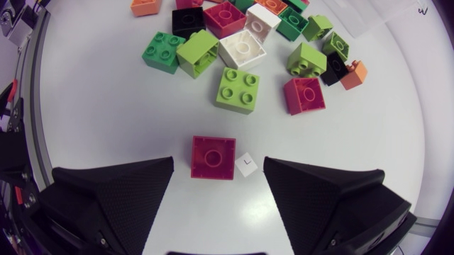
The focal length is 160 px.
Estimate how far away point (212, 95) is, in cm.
14.5
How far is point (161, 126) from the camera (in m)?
0.137
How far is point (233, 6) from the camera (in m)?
0.137
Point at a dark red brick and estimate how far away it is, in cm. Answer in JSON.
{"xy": [212, 157], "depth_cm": 12.1}
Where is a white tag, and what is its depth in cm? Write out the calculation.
Location: (245, 164)
Edge pixels: (239, 156), (251, 173)
Apparent span = sqrt((251 - 239)**2 + (173 - 156)**2) = 21 px
Physical span ~ 1.9 cm
Distance from the camera = focal length * physical span / apparent span = 160 * 1.9 / 21 = 14.5 cm
